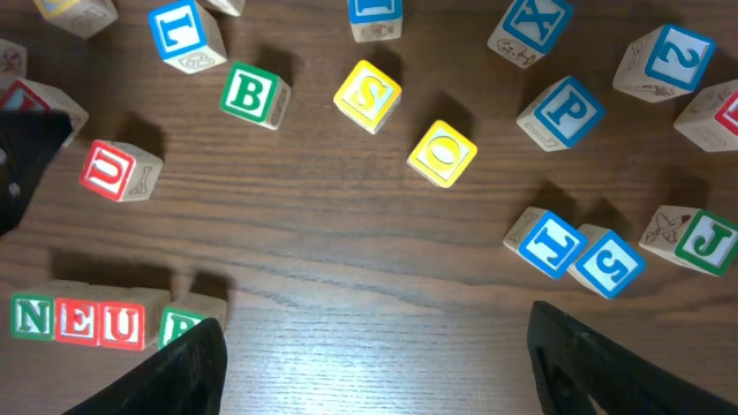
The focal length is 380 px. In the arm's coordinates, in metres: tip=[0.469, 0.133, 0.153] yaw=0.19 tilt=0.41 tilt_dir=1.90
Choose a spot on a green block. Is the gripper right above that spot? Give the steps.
Green block: pixel (708, 247)
Spot straight below the gripper: (380, 253)
Offset right in the image ≈ 0.185 m
Offset up in the image ≈ 0.011 m
Image right, in the arm's axes = (cos(yaw), sin(yaw)) = (cos(0.19), sin(0.19)) = (0.982, 0.189)
Image up, in the arm's axes = (-sin(yaw), cos(yaw)) = (-0.189, 0.982)
Move = offset right × image right + offset up × image up = 0.185 × (0.982, 0.189) + 0.011 × (-0.189, 0.982) = (0.180, 0.046) m
New position = tip + move = (0.469, 0.133) + (0.180, 0.046) = (0.649, 0.179) m
Length of the move = √(0.180² + 0.046²) = 0.186 m
Lined up (within 0.02 m)? 0.186 ≥ 0.02, so no
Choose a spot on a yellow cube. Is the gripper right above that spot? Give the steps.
Yellow cube: pixel (367, 96)
Spot straight below the gripper: (380, 253)
Offset right in the image ≈ -0.008 m
Offset up in the image ≈ 0.096 m
Image right, in the arm's axes = (cos(yaw), sin(yaw)) = (cos(0.19), sin(0.19)) = (0.982, 0.189)
Image up, in the arm's axes = (-sin(yaw), cos(yaw)) = (-0.189, 0.982)
Move = offset right × image right + offset up × image up = -0.008 × (0.982, 0.189) + 0.096 × (-0.189, 0.982) = (-0.026, 0.093) m
New position = tip + move = (0.469, 0.133) + (-0.026, 0.093) = (0.443, 0.226) m
Length of the move = √((-0.026)² + 0.093²) = 0.097 m
Lined up (within 0.02 m)? 0.097 ≥ 0.02, so no
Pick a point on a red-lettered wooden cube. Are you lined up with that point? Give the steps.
Red-lettered wooden cube: pixel (121, 168)
Spot straight below the gripper: (380, 253)
Offset right in the image ≈ -0.159 m
Offset up in the image ≈ 0.054 m
Image right, in the arm's axes = (cos(yaw), sin(yaw)) = (cos(0.19), sin(0.19)) = (0.982, 0.189)
Image up, in the arm's axes = (-sin(yaw), cos(yaw)) = (-0.189, 0.982)
Move = offset right × image right + offset up × image up = -0.159 × (0.982, 0.189) + 0.054 × (-0.189, 0.982) = (-0.166, 0.023) m
New position = tip + move = (0.469, 0.133) + (-0.166, 0.023) = (0.303, 0.156) m
Length of the move = √((-0.166)² + 0.023²) = 0.168 m
Lined up (within 0.02 m)? 0.168 ≥ 0.02, so no
